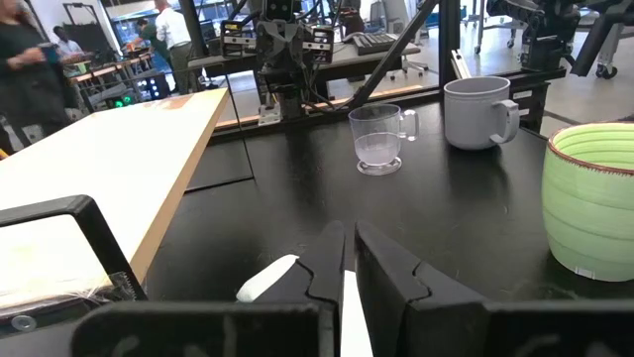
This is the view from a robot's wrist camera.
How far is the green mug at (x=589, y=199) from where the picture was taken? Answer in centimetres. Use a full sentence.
Relative to the camera, the green mug at (x=589, y=199) sits at a depth of 21 cm.
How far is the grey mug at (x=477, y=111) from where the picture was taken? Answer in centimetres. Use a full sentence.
Relative to the camera, the grey mug at (x=477, y=111) sits at a depth of 43 cm.
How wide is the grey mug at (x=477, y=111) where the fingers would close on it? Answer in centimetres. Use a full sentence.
The grey mug at (x=477, y=111) measures 10 cm across.
